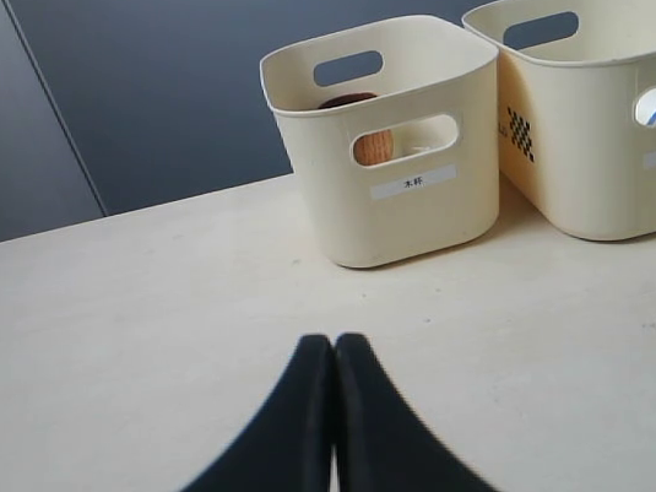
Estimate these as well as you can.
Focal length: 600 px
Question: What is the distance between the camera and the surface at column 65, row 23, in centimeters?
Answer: 93.1 centimeters

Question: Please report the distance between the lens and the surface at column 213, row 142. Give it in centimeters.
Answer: 104.1 centimeters

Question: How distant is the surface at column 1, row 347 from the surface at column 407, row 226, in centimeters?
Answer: 36.9 centimeters

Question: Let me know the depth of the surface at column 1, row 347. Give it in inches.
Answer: 21.1 inches

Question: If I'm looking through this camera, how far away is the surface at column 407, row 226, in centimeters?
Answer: 49.5 centimeters

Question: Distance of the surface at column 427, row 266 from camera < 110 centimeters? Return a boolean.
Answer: True

